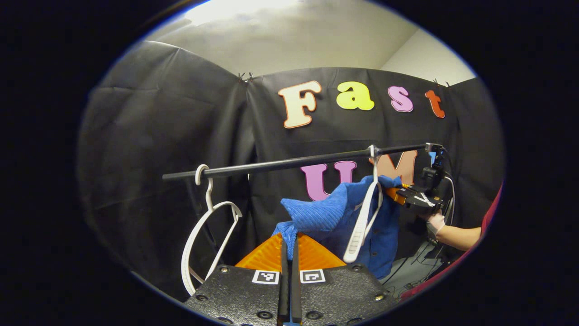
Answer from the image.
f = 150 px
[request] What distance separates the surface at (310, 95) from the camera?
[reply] Estimated at 766 mm.
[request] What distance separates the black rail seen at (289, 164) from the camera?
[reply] Estimated at 240 mm.
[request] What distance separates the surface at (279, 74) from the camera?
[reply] Estimated at 827 mm.
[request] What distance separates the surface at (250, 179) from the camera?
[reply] Estimated at 901 mm.
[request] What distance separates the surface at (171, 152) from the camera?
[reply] Estimated at 372 mm.
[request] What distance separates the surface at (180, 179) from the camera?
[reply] Estimated at 195 mm.
